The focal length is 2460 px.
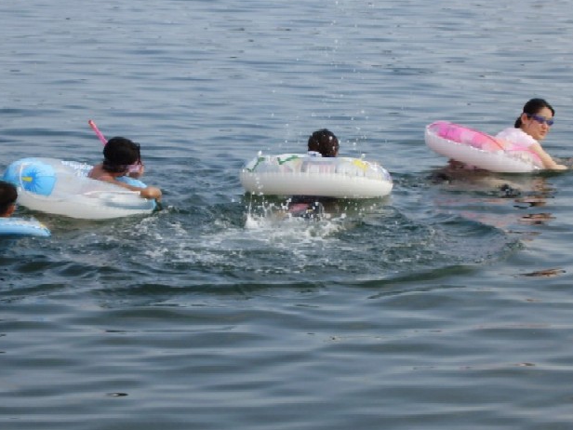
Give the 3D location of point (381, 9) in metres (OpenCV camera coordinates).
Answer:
(1.66, -3.56, 42.82)

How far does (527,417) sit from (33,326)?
3.43 m

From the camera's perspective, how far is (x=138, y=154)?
19.2 metres

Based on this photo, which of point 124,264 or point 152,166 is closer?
point 124,264

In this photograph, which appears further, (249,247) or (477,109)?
(477,109)

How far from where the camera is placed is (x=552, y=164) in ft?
72.3

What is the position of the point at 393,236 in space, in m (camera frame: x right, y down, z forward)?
(0.77, 0.16, 17.63)

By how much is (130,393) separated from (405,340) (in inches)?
83.6

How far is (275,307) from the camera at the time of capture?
49.1ft

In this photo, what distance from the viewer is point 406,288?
51.3 feet

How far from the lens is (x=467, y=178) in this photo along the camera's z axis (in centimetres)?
2186

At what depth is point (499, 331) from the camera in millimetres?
14457

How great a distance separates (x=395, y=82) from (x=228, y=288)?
15426mm

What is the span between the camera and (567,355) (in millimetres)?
13811

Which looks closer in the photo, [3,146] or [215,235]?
[215,235]

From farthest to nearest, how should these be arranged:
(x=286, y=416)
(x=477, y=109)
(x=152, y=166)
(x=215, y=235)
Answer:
(x=477, y=109), (x=152, y=166), (x=215, y=235), (x=286, y=416)

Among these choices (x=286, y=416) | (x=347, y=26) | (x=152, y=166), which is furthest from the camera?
(x=347, y=26)

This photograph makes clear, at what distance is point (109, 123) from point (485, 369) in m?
13.2

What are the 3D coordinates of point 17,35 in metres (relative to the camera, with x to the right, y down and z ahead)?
(-3.94, -2.62, 35.99)

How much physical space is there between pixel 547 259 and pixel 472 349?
3.42m

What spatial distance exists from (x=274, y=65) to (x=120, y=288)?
1749 centimetres

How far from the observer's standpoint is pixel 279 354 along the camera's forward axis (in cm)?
1357

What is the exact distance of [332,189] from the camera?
63.7ft
